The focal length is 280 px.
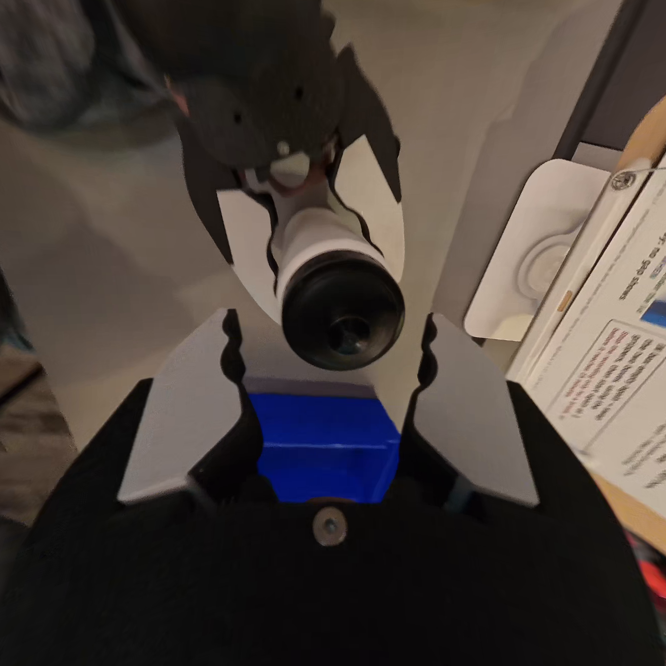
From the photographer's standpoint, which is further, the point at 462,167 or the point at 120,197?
the point at 462,167

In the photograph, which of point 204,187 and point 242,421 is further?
point 204,187

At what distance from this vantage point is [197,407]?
0.248 ft

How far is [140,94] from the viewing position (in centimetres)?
21.9

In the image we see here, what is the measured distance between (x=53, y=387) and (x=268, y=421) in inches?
11.50

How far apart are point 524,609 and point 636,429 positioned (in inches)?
11.78

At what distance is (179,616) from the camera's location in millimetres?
40

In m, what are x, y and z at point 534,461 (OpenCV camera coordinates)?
(0.046, 0.029, 0.064)

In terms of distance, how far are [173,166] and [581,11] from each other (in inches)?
15.71

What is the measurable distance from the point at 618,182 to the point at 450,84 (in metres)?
0.17

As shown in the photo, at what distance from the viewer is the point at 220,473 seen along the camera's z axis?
0.06 meters

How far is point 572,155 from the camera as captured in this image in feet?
1.02

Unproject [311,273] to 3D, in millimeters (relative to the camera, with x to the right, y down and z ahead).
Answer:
(-10, -28, 130)

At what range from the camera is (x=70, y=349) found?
35.0 centimetres

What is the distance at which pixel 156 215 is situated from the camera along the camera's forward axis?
28.9cm

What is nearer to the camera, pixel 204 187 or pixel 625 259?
pixel 204 187

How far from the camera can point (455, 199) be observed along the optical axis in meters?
0.32

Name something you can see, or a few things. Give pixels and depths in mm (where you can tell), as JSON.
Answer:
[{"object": "bottle", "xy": [321, 234]}, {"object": "lid", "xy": [342, 310], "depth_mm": 135}]
